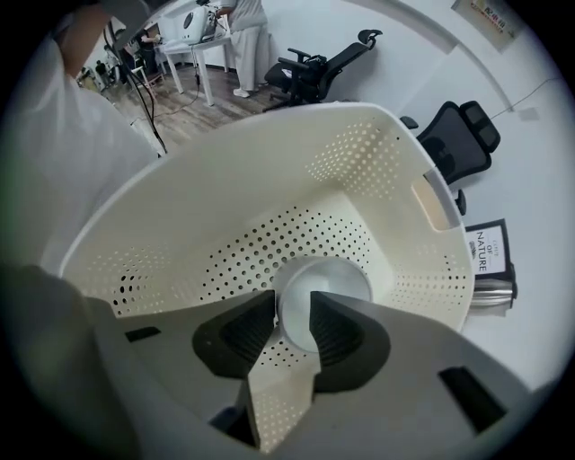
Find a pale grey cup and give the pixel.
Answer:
(321, 285)

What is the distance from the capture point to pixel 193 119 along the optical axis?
41.93 inches

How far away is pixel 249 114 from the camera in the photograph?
120.4cm

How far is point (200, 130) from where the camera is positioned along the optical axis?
104.8 centimetres

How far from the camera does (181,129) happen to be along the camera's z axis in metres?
1.000

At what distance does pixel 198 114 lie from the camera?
1085 millimetres

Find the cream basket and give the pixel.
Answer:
[269, 179]
